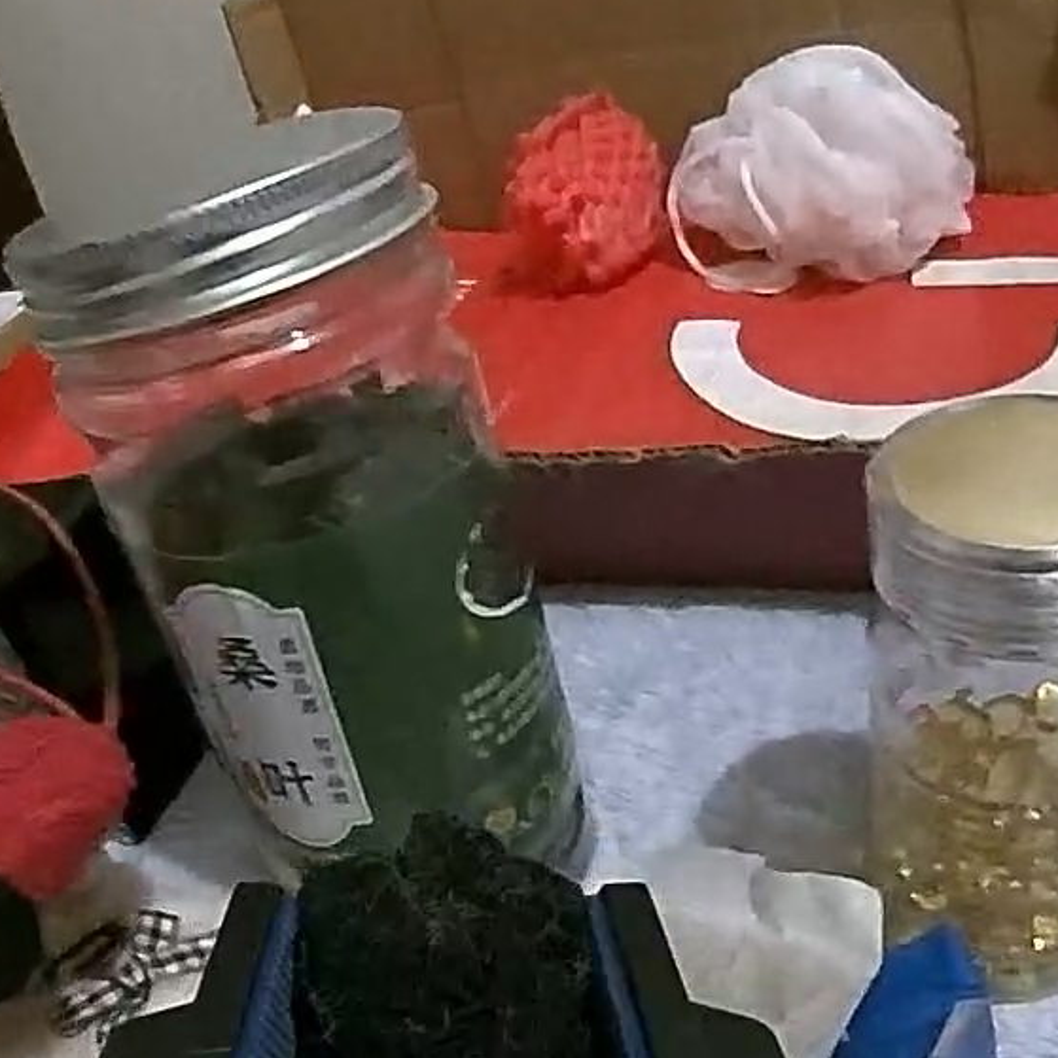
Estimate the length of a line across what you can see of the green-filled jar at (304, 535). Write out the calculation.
Real size ≈ 5.0 cm
Opposite edges: (151, 595), (500, 460)
Size in pixels = √((500 − 151)² + (595 − 460)²) = 374 px
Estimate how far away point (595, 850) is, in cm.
19.8
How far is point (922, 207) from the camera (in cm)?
33.4
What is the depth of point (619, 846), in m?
0.198
